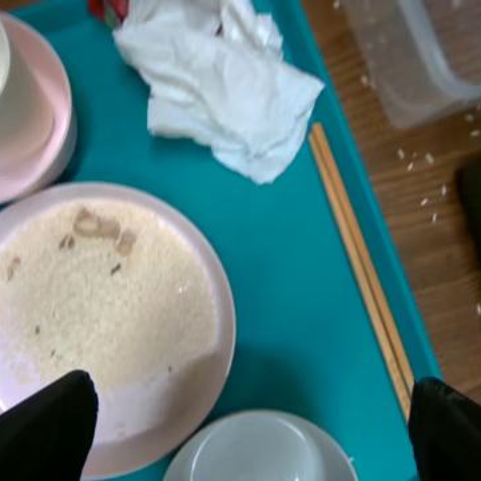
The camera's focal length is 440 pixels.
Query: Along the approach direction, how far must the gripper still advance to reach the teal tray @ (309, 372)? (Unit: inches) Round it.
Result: 6
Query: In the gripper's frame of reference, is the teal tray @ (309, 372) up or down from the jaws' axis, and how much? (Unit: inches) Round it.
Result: down: 6
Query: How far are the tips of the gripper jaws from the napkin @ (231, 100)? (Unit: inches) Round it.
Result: 9
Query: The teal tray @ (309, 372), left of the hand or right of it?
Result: right
